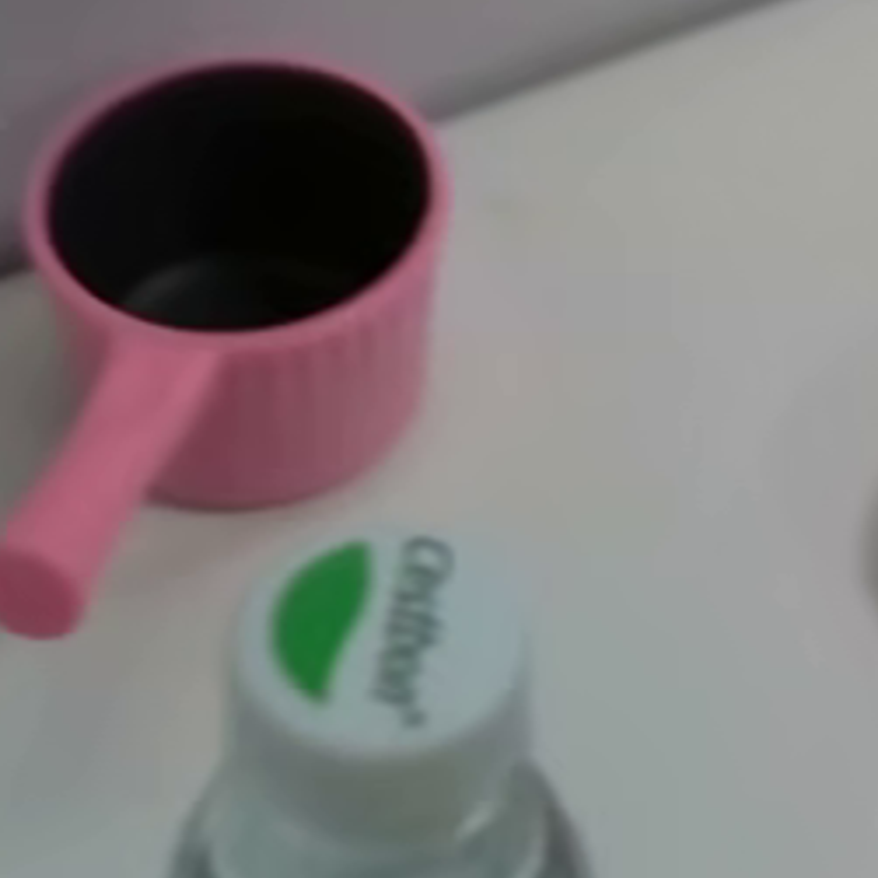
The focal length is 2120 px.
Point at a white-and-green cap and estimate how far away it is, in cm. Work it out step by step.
Pixel: (383, 641)
Edge pixels: (379, 533), (379, 837)
Size in pixels = 837 - 533 = 304 px
Physical size ~ 3.9 cm
Depth = focal length * physical size / size in pixels = 2120 * 3.9 / 304 = 27.2 cm
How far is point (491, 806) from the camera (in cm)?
26.8
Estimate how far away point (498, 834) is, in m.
0.272
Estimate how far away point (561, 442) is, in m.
0.501
